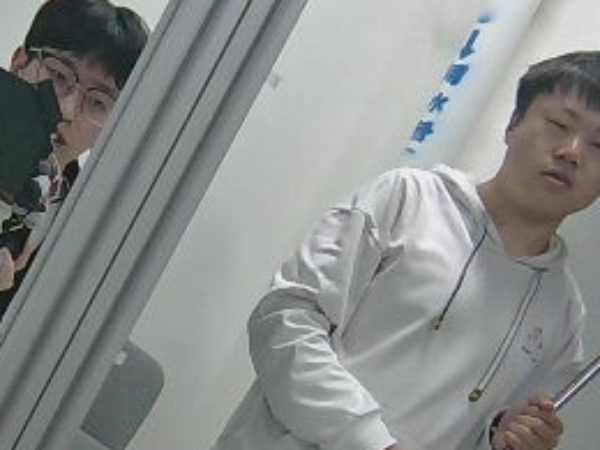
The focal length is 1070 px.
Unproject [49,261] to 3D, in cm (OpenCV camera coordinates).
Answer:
(-13.4, 1.9, 56.7)

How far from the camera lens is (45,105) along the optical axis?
1175mm

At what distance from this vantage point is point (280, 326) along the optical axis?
5.591ft

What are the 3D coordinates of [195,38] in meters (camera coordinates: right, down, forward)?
(-0.056, -0.099, 0.577)

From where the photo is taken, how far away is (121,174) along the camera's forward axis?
0.572 metres

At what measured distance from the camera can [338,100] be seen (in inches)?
115.75

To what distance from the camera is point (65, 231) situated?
1.863ft

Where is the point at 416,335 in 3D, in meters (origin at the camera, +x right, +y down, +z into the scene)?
(0.180, 0.175, 1.724)

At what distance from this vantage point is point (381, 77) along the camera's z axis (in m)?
2.995

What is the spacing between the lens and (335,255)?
5.701ft

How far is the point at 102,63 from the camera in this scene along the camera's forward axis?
1.333 metres

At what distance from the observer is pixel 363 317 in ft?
5.708
